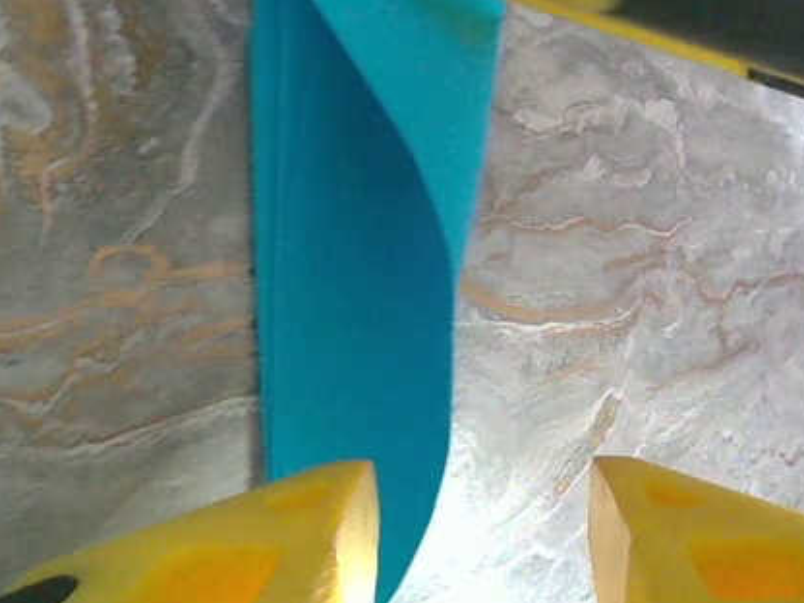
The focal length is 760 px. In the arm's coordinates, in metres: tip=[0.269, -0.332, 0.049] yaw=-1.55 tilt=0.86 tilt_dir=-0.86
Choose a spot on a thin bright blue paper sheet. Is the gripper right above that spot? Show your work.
Thin bright blue paper sheet: at (372, 55)
Going straight down, the gripper lands at: (345, 453)
Gap right in the image ≈ -0.001 m
Gap up in the image ≈ 0.060 m
Image right, in the arm's axes = (cos(yaw), sin(yaw)) = (cos(-1.55), sin(-1.55)) = (0.021, -1.000)
Image up, in the arm's axes = (-sin(yaw), cos(yaw)) = (1.000, 0.021)
Move = gap right × image right + gap up × image up = -0.001 × (0.021, -1.000) + 0.060 × (1.000, 0.021) = (0.060, 0.002) m
New position = tip + move = (0.269, -0.332) + (0.060, 0.002) = (0.329, -0.330) m
Length of the move = √(0.060² + 0.002²) = 0.060 m
Lined up (within 0.02 m)? 0.060 ≥ 0.02, so no
